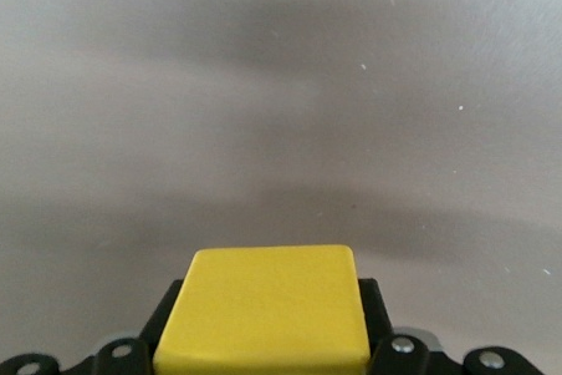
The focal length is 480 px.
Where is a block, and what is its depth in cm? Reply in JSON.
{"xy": [262, 341], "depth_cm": 11.2}
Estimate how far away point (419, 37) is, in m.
0.189
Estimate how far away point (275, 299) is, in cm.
12.7
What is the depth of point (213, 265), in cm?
14.0
